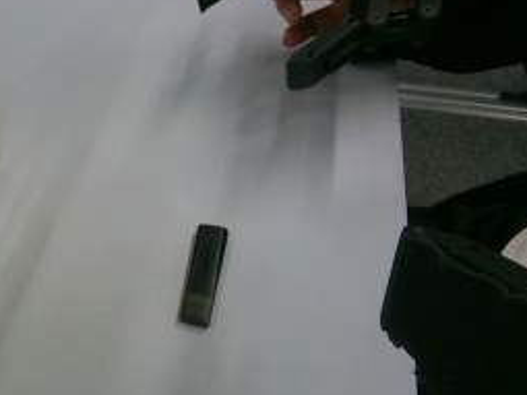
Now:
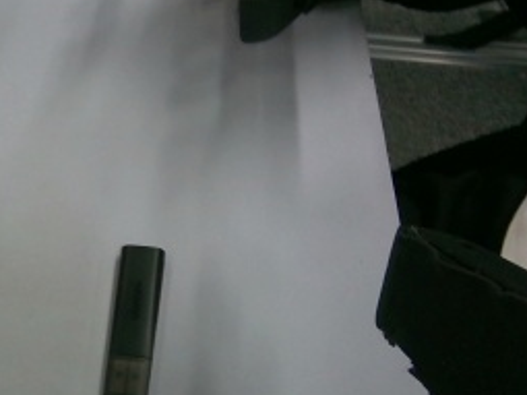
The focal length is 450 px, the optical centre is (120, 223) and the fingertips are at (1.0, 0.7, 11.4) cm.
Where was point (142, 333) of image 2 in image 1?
[209, 280]
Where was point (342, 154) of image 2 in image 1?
[367, 174]
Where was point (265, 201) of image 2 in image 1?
[303, 205]
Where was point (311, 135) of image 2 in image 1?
[343, 160]
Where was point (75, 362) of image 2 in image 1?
[161, 297]
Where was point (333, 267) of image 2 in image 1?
[351, 253]
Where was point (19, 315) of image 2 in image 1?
[123, 265]
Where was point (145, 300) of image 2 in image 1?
[212, 260]
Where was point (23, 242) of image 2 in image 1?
[127, 220]
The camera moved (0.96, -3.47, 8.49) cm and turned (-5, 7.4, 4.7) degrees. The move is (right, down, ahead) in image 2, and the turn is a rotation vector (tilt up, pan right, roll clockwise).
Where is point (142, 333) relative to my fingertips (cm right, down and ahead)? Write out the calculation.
Same point in image 1: (209, 280)
Lens distortion: small
Corrected for the turn = (209, 280) rotated by (5, -7.4, -4.7) degrees = (152, 235)
Disparity in y = 235 - 333 = -98 px
Pixels from centre = 235 - 223 = 12 px
Depth = (focal length * move down - pixels from centre * move ahead) / disparity = (450 * (-3.47) - 12 * 8.49) / (-98) = (-1561.5 - 101.88) / (-98) = -1663.38 / (-98) = 17.0 cm
Right of the camera = (x - centre x) * depth / focal length = (142 - 120) * 17.0 / 450 = 0.8 cm
Down from the camera = (y - centre y) * depth / focal length = (333 - 223) * 17.0 / 450 = 4.2 cm
Offset = (right, down, depth) - fingertips = (0.8, 4.2, 17.0) - (1.0, 0.7, 11.4) = (-0.2, 3.5, 5.6) cm
Between the fingers? no
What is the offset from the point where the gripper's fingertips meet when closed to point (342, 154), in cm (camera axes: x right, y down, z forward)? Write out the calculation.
Same point in image 1: (367, 174)
Lens distortion: small
Corrected for the turn = (367, 174) rotated by (5, -7.4, -4.7) degrees = (293, 121)
Disparity in x = 293 - 342 = -49 px
Pixels from centre = 293 - 120 = 173 px
Depth = (focal length * move right - pixels from centre * move ahead) / disparity = (450 * 0.96 - 173 * 8.49) / (-49) = (432 - 1468.77) / (-49) = -1036.77 / (-49) = 21.2 cm
Right of the camera = (x - centre x) * depth / focal length = (342 - 120) * 21.2 / 450 = 10.5 cm
Down from the camera = (y - centre y) * depth / focal length = (154 - 223) * 21.2 / 450 = -3.3 cm
Offset = (right, down, depth) - fingertips = (10.5, -3.3, 21.2) - (1.0, 0.7, 11.4) = (9.5, -4.0, 9.8) cm
Between the fingers? no
